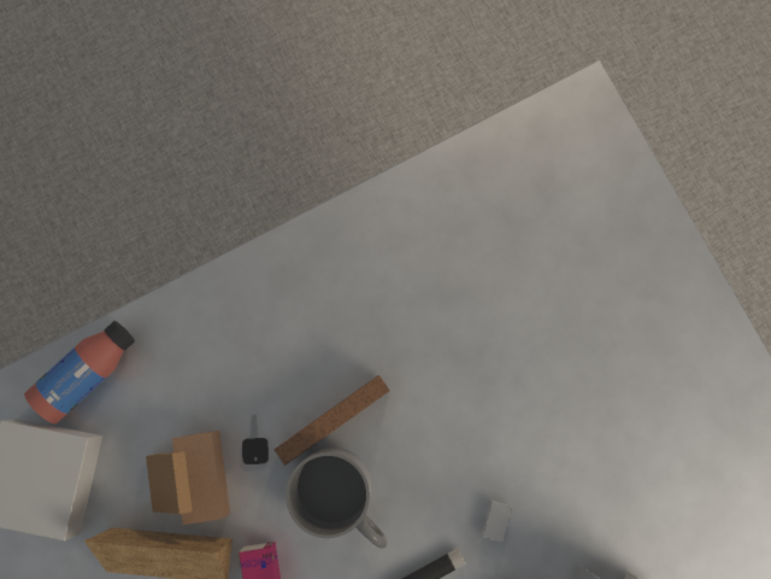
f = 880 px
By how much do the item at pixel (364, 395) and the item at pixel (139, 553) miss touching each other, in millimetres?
about 96 mm
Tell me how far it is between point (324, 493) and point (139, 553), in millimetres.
about 187 mm
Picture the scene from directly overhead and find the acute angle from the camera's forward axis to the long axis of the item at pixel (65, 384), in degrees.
about 48 degrees
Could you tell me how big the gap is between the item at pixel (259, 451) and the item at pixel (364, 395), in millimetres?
about 12 mm
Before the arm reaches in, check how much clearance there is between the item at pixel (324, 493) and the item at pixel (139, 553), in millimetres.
about 76 mm
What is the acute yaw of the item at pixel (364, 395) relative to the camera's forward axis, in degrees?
about 56 degrees
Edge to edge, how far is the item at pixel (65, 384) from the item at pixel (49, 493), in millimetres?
about 5 mm
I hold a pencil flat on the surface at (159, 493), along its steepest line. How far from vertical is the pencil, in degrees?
about 32 degrees
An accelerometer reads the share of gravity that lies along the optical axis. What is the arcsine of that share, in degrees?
about 83 degrees
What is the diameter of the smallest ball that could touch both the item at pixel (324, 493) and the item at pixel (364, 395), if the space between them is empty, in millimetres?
about 6 mm
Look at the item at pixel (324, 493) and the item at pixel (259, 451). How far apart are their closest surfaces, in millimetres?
about 33 mm
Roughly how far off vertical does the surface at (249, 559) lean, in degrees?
about 90 degrees
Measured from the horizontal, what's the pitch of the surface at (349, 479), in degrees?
about 0 degrees
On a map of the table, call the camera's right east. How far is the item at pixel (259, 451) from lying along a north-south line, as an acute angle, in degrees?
about 1 degree
